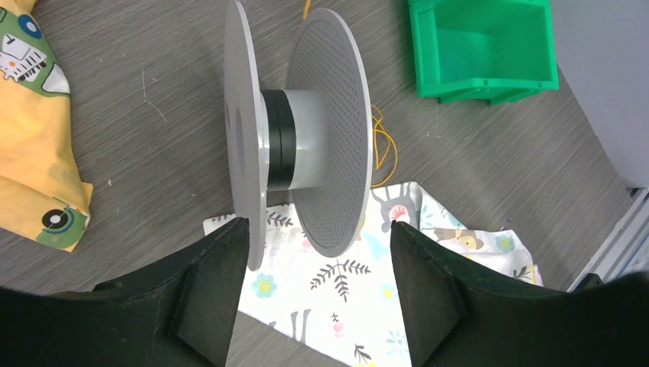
the spot at (376,111) distance from lens (inches):
16.5
the spot at (362,99) range from camera (inches):
7.5
depth gap the spot at (532,128) vs the spot at (46,144) (inches):
9.4
the spot at (46,144) distance from the spot at (96,39) (inches):
4.7
